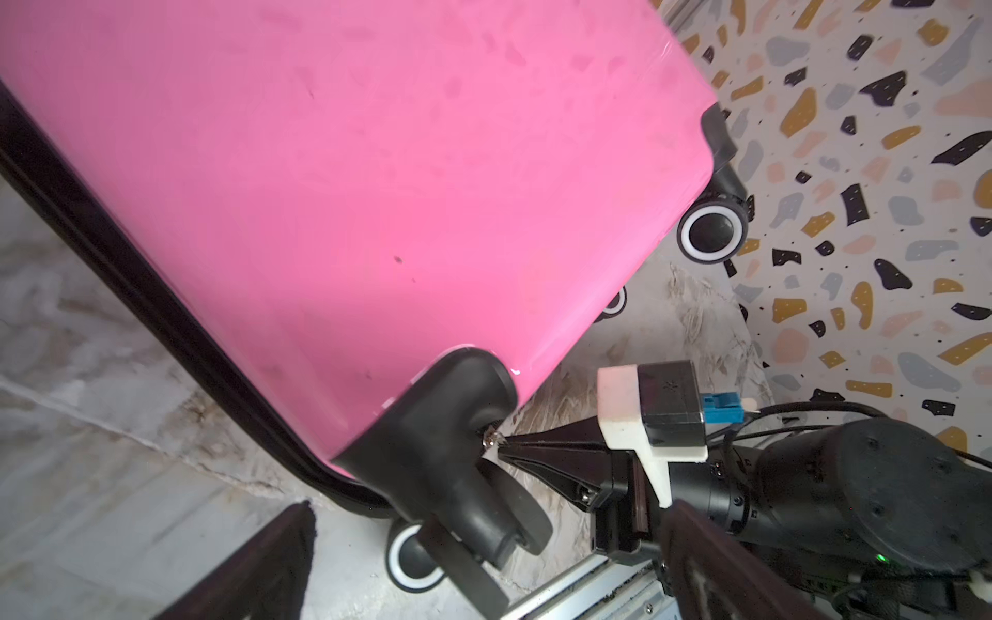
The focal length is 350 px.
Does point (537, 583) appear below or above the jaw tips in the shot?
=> Below.
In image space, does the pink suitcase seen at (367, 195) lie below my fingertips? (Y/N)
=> N.
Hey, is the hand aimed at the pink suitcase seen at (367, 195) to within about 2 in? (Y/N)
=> N
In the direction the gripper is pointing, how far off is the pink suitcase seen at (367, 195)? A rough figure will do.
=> Approx. 6 cm.
